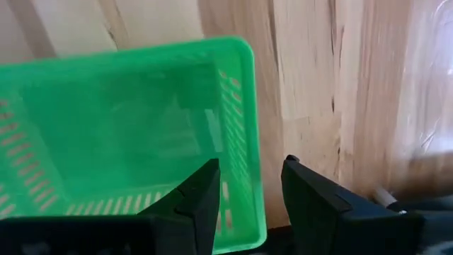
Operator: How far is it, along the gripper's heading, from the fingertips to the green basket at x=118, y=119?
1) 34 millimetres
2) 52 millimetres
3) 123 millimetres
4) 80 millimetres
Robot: 2)
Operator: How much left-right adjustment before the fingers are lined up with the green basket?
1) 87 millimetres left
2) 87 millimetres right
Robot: 1)
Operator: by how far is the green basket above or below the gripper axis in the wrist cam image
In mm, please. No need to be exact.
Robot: 7 millimetres up
